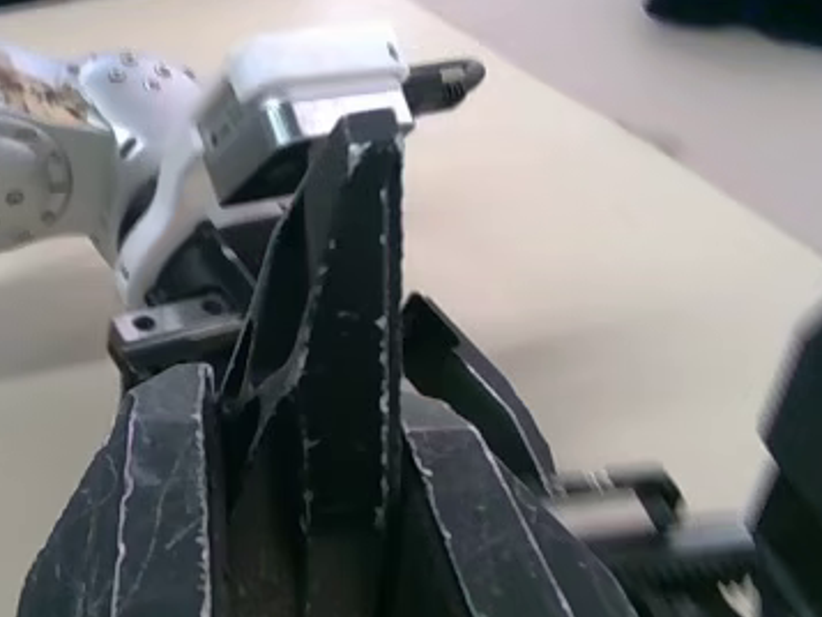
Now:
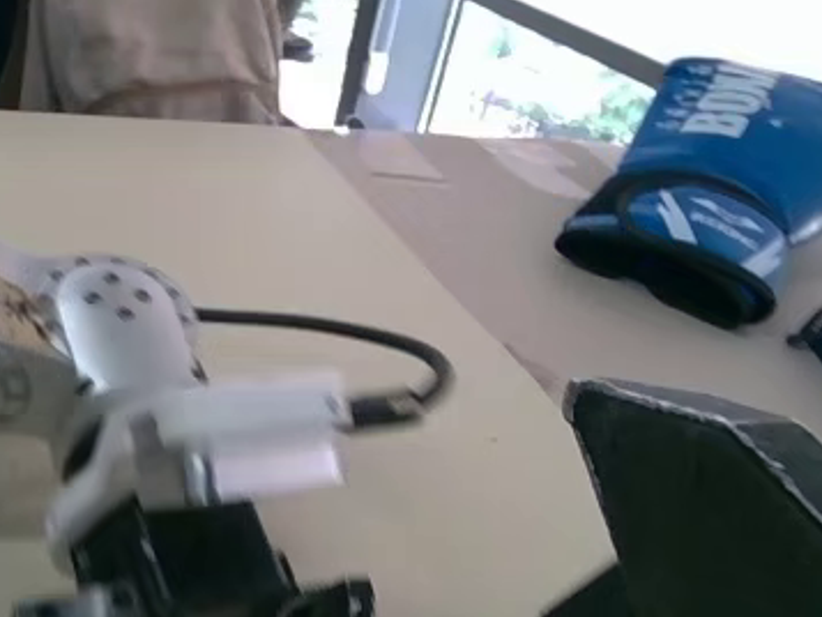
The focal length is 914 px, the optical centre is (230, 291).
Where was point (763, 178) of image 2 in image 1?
out of view
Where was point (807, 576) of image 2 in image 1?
on the gripper
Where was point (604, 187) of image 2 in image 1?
out of view
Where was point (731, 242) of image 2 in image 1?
out of view
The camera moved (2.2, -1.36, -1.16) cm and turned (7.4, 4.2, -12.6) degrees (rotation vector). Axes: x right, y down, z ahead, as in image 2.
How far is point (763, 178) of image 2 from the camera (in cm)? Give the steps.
In image 1: out of view, so can't triangulate
Depth by eye ≈ 59.2 cm
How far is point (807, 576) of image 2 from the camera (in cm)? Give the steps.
In image 1: it moves with the camera, so can't triangulate
Depth by eye ≈ 6.6 cm
